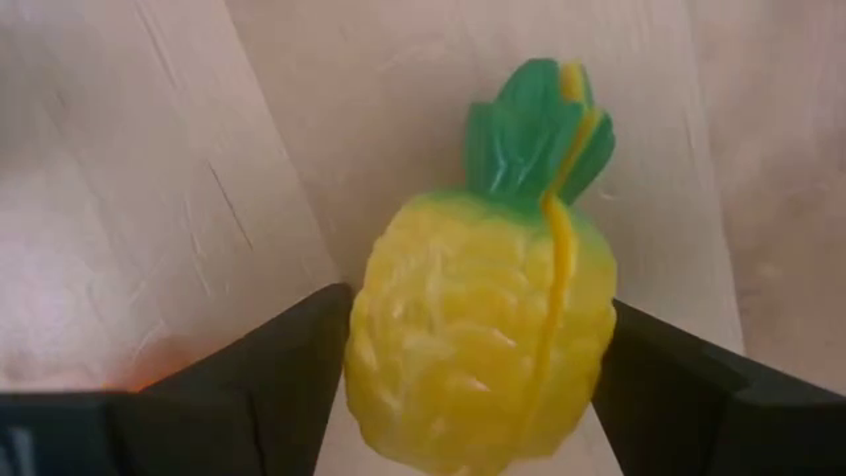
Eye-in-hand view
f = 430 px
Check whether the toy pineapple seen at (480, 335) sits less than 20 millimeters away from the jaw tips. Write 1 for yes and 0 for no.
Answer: 0
